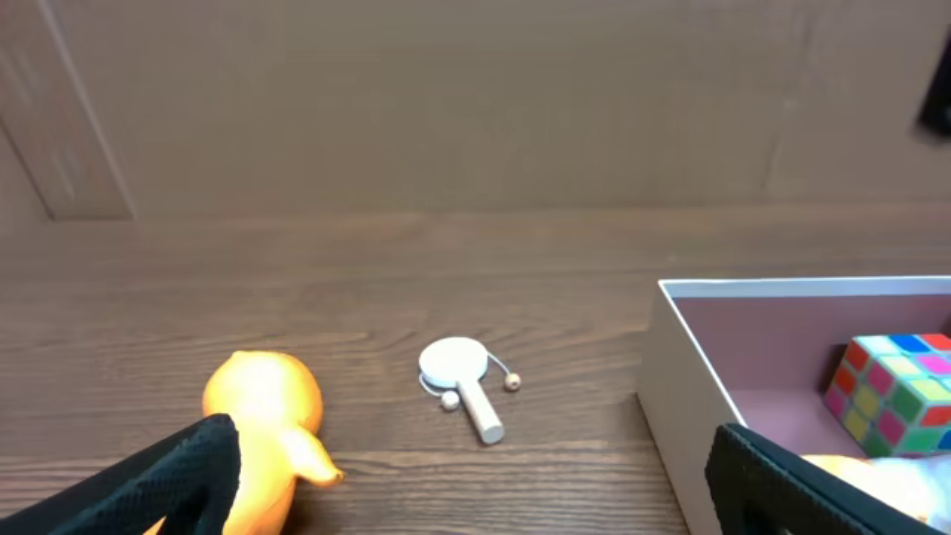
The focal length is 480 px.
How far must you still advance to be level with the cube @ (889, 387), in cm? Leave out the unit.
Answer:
14.2
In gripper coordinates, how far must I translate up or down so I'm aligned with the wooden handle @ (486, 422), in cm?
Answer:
14.2 down
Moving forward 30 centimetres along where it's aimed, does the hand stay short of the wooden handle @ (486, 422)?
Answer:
no
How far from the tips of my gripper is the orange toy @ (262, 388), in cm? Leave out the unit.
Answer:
20.7
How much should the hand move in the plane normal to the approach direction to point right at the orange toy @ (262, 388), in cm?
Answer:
11.8 left; 10.2 down
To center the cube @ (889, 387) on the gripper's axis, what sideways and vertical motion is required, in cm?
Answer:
23.1 right; 10.6 down
